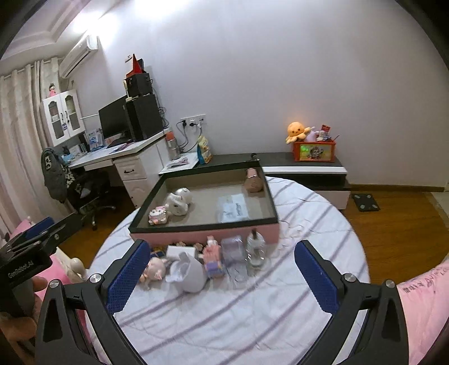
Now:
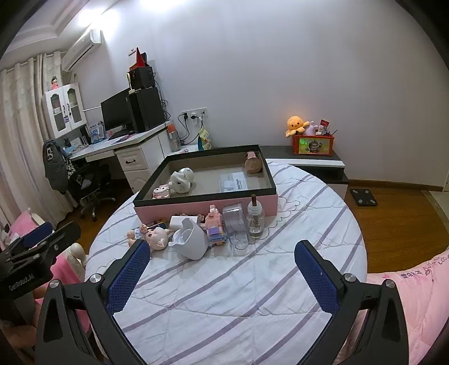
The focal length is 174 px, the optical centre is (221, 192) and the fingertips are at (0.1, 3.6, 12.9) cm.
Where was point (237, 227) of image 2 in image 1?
[237, 258]
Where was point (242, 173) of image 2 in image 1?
[242, 195]
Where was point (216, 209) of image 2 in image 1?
[215, 240]
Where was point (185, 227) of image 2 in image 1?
[183, 260]
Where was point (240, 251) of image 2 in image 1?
[239, 283]
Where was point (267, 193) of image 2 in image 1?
[268, 222]
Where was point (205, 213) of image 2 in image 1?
[203, 243]
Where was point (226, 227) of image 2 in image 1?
[224, 259]
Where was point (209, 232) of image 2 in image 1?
[207, 267]
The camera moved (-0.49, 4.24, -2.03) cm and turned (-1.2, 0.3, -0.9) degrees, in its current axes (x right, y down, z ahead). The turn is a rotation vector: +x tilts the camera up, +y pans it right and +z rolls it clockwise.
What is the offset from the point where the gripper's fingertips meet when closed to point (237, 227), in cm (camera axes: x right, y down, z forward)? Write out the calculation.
Match in image 1: (237, 258)
Lens distortion: too large to triangulate
Depth ≈ 25.6 cm
Right of the camera ≈ 2.5 cm
Down from the camera ≈ 5.2 cm
Offset = (right, down, depth) − fingertips = (2.5, 5.2, 25.6) − (0.1, 3.6, 12.9) = (2.4, 1.6, 12.7) cm
Between the fingers? no
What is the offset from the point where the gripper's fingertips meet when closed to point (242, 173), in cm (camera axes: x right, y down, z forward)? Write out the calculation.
Match in image 1: (242, 195)
Lens distortion: small
Corrected for the turn = (242, 195) rotated by (1.2, -0.3, 0.9) degrees = (241, 192)
Disparity in y = 192 − 173 = 19 px
Pixels from centre = 192 − 192 = 0 px
Depth = (focal length × move down − pixels from centre × move ahead) / disparity = (174 × 4.24 − 0 × (-2.03)) / 19 = (737.76 − 0) / 19 = 737.76 / 19 = 38.8 cm
Right of the camera ≈ 4.9 cm
Down from the camera ≈ -4.2 cm
Offset = (right, down, depth) − fingertips = (4.9, -4.2, 38.8) − (0.1, 3.6, 12.9) = (4.8, -7.8, 25.9) cm
Between the fingers? no
